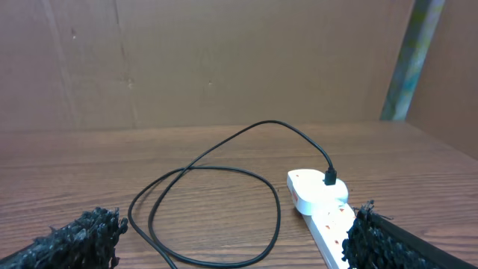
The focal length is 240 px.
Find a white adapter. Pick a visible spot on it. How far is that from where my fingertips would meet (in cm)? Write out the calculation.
Where the fingertips would meet: pixel (236, 222), depth ~ 9.5 cm
White adapter: pixel (319, 199), depth ~ 30.6 cm
Ahead = object depth - fingertip depth = 30.6 - 9.5 = 21.1 cm
Right of the fingertips ~ 10.5 cm
Down from the fingertips ~ 4.8 cm
Total distance = sqrt(ahead**2 + right**2 + down**2) = sqrt(21.1**2 + 10.5**2 + 4.8**2) = 24.1 cm
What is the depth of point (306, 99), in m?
0.64
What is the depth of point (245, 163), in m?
0.47
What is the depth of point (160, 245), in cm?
30.1
